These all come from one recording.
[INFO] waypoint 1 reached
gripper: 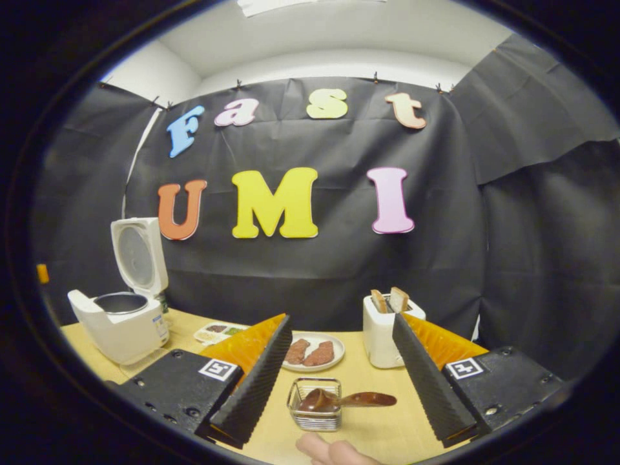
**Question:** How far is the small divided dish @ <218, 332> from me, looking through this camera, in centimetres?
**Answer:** 56.4 centimetres

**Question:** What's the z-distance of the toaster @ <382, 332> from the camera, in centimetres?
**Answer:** 36.6 centimetres

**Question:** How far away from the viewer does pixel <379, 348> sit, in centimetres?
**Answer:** 36.6 centimetres

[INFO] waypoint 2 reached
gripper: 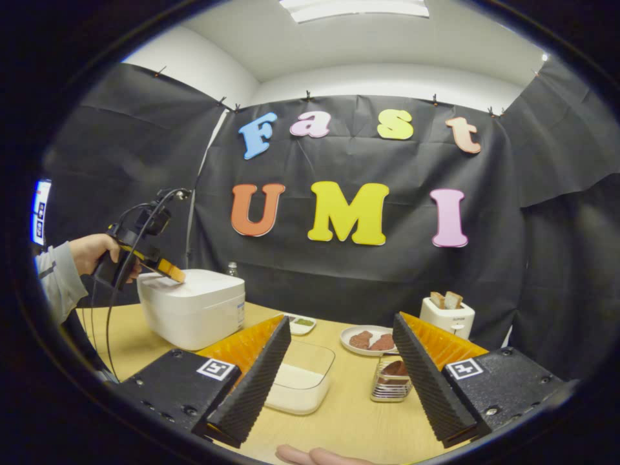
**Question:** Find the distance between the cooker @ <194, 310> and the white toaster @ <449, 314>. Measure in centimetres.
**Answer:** 63.5 centimetres

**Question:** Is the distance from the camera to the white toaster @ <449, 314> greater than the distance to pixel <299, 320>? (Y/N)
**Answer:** N

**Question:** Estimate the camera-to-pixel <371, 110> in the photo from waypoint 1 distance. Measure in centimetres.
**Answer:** 81.6 centimetres

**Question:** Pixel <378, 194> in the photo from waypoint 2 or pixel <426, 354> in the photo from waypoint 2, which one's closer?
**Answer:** pixel <426, 354> in the photo from waypoint 2

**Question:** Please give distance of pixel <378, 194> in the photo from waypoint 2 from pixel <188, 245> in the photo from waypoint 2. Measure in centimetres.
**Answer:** 116.1 centimetres

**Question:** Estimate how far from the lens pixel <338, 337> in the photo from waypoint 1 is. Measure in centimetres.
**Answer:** 57.9 centimetres

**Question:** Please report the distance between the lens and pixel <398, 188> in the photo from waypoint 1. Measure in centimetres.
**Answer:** 76.4 centimetres

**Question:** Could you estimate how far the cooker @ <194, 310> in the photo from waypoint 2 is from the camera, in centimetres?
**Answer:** 39.7 centimetres

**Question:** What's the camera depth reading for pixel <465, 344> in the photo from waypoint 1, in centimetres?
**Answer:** 7.4 centimetres

